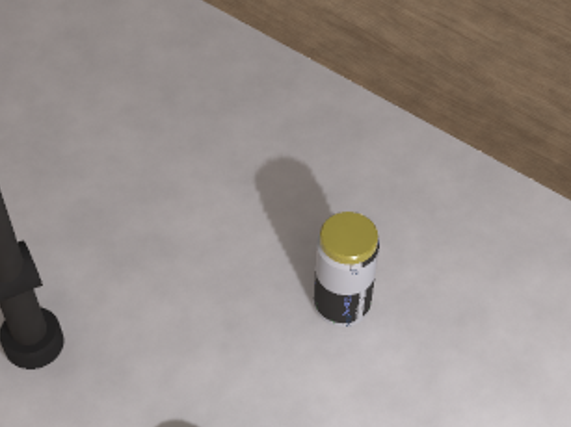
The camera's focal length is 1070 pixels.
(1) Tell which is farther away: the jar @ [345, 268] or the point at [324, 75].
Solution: The point at [324, 75].
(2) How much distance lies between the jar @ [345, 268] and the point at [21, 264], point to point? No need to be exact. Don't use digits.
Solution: One foot.
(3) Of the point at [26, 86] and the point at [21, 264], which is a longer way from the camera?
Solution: The point at [26, 86].
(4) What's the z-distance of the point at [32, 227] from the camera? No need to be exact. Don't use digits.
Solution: Four feet.
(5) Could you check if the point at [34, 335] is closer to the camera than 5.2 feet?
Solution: Yes.
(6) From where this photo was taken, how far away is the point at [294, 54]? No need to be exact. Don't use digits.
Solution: Five feet.
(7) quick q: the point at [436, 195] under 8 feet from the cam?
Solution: Yes.
